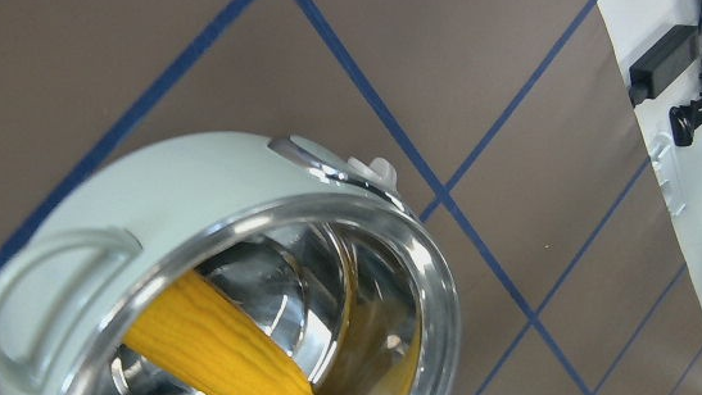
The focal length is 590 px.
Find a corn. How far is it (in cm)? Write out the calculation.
Location: (193, 334)
Opposite edges: (208, 394), (259, 330)
Size in the image = √((259 − 208)² + (394 − 330)²) = 82 px
True size ≈ 4.5 cm
Depth = focal length × true size / size in the image = 590 × 4.5 / 82 = 32.4 cm
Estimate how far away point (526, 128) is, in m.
0.543
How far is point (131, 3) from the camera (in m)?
0.325
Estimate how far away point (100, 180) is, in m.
0.288
